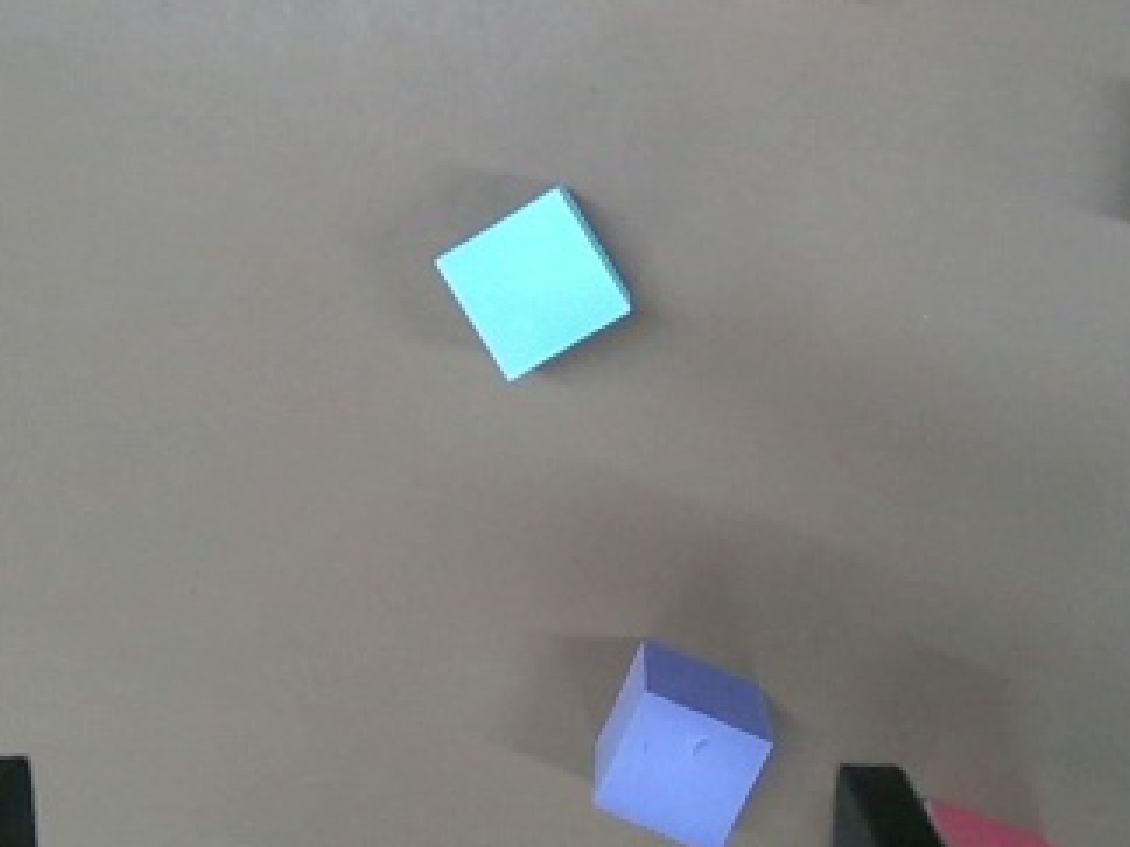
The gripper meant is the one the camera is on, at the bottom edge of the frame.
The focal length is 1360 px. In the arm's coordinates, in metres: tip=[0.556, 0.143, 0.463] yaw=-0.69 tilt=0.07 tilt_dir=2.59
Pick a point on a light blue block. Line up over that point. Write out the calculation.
Light blue block: pixel (533, 281)
Spot straight below the gripper: (571, 364)
Error right in the image ≈ -0.012 m
Error up in the image ≈ 0.043 m
Image right, in the arm's axes = (cos(yaw), sin(yaw)) = (cos(-0.69), sin(-0.69)) = (0.771, -0.637)
Image up, in the arm's axes = (-sin(yaw), cos(yaw)) = (0.637, 0.771)
Move = error right * image right + error up * image up = -0.012 * (0.771, -0.637) + 0.043 * (0.637, 0.771) = (0.018, 0.041) m
New position = tip + move = (0.556, 0.143) + (0.018, 0.041) = (0.574, 0.184) m
Distance to move = sqrt(0.018^2 + 0.041^2) = 0.045 m
Lined up before the move (within 0.02 m)? 0.045 >= 0.02, so no
